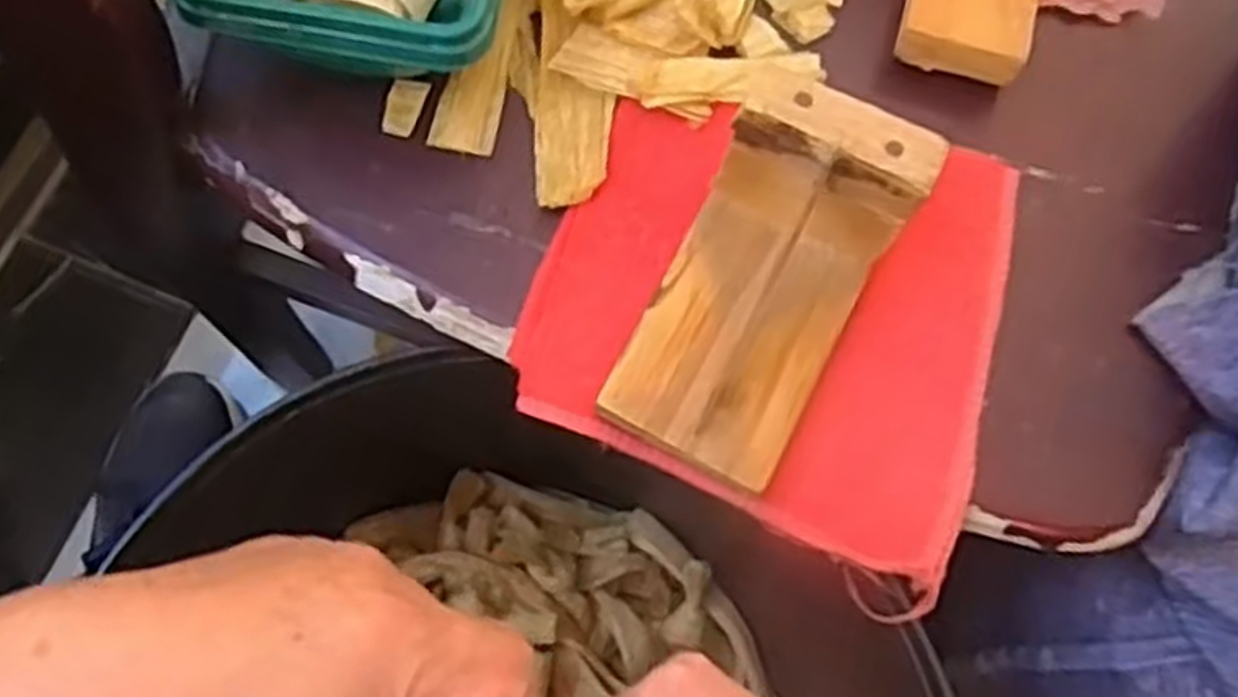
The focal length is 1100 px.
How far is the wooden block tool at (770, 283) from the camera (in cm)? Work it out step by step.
Edge pixels: (859, 100), (671, 456)
True size across the view: about 12.6 cm
Size in the image = sqrt((859 - 671)^2 + (456 - 100)^2) = 403 px
Distance from the camera = focal length * true size / size in the image = 1100 * 12.6 / 403 = 34.4 cm
